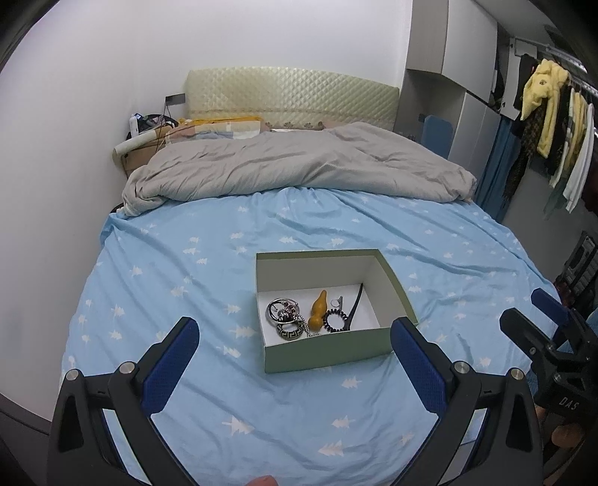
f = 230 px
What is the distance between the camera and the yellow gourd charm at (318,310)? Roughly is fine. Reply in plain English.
Approximately 427 mm.

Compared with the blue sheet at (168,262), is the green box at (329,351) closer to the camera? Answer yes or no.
Yes

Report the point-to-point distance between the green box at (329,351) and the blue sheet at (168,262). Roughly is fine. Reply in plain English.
About 420 mm.

